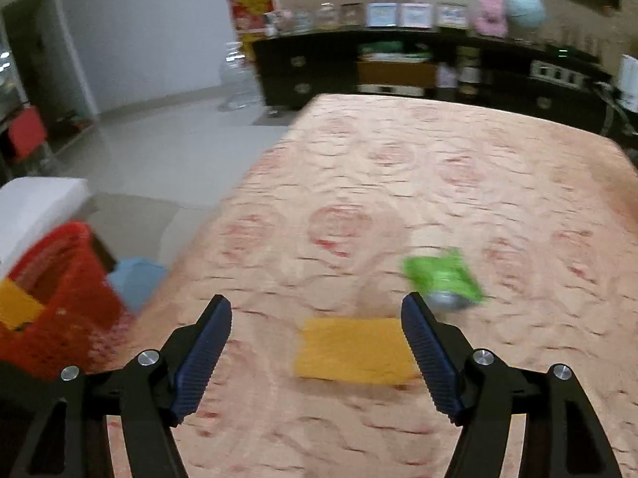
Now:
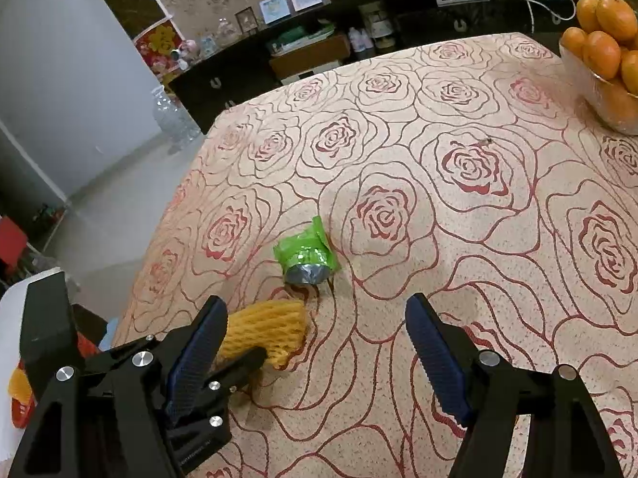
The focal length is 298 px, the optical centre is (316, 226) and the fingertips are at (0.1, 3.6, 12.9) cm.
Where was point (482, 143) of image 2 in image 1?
[582, 233]
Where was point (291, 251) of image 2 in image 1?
[434, 273]
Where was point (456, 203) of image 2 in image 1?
[561, 277]
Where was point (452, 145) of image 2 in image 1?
[561, 225]
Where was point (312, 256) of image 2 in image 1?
[455, 285]
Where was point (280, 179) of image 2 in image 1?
[403, 192]
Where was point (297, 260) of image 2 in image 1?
[441, 284]
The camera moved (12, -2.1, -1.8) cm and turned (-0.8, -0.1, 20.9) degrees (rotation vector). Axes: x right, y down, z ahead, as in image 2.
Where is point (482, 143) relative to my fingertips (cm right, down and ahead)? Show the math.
Same point in image 1: (582, 233)
Lens distortion: too large to triangulate
Depth by eye ≈ 24.8 cm
Right of the camera ≈ 16.1 cm
Down from the camera ≈ -8.0 cm
From the fingertips = (right, down, depth) − fingertips = (16.1, -8.0, 24.8) − (0.1, 3.6, 12.9) = (16.0, -11.6, 11.9) cm
If I closed now, would that point be between the fingertips? no
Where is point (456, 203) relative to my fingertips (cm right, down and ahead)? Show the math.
Same point in image 1: (561, 277)
Lens distortion: too large to triangulate
Depth by eye ≈ 22.1 cm
Right of the camera ≈ 11.3 cm
Down from the camera ≈ -1.9 cm
From the fingertips = (right, down, depth) − fingertips = (11.3, -1.9, 22.1) − (0.1, 3.6, 12.9) = (11.2, -5.5, 9.2) cm
If I closed now, would that point be between the fingertips? no
